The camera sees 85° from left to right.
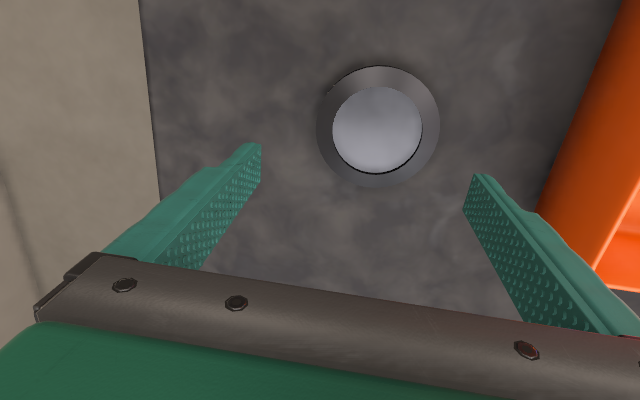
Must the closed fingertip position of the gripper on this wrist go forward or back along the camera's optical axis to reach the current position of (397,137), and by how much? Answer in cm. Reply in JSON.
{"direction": "forward", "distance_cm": 8.1}

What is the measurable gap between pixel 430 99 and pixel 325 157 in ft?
0.312

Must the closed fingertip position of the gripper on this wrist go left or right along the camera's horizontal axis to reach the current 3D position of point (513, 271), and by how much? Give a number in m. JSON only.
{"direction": "right", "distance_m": 0.051}

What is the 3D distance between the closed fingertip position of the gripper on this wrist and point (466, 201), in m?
0.061

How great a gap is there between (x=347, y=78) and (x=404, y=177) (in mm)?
95

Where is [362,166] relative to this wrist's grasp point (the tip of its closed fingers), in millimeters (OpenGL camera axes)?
(11, 15, -95)

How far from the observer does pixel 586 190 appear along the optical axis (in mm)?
246

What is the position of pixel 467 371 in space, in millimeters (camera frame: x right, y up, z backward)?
(27, -31, -63)

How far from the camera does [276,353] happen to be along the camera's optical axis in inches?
2.47

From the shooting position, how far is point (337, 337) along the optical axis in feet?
0.221

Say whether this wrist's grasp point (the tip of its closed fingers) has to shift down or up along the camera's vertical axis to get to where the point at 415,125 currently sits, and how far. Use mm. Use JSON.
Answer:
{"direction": "up", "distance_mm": 46}

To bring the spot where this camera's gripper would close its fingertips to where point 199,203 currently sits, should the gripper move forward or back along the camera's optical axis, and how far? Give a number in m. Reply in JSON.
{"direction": "back", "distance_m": 0.074}

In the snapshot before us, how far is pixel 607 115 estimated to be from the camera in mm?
236

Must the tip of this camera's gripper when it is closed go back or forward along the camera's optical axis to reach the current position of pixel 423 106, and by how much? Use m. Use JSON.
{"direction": "forward", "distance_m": 0.065}

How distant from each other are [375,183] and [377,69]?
93 mm

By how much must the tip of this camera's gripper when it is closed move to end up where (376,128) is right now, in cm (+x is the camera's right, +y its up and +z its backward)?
(2.1, 4.5, -8.0)

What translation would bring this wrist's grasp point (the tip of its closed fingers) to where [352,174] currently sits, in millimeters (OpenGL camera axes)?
(3, 9, -96)

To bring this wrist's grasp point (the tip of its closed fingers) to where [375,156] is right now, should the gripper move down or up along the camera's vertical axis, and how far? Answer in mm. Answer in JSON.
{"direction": "up", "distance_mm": 23}

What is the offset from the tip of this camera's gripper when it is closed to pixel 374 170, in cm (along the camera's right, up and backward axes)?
(2.2, 1.2, -9.6)

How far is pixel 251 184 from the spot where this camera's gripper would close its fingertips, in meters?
0.064
